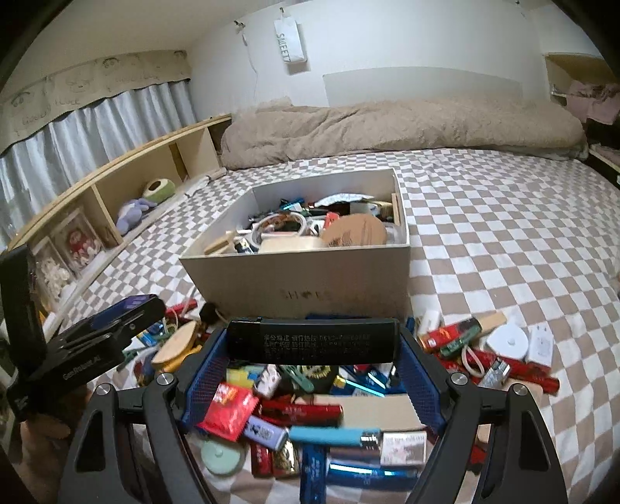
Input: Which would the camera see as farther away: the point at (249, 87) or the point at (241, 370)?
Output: point at (249, 87)
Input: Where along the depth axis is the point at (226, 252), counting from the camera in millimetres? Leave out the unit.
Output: 324
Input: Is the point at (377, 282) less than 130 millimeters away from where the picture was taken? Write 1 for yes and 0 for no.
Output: 0
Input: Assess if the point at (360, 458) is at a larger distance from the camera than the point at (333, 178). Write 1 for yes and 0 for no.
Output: 0
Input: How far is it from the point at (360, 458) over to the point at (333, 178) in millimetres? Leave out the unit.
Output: 446
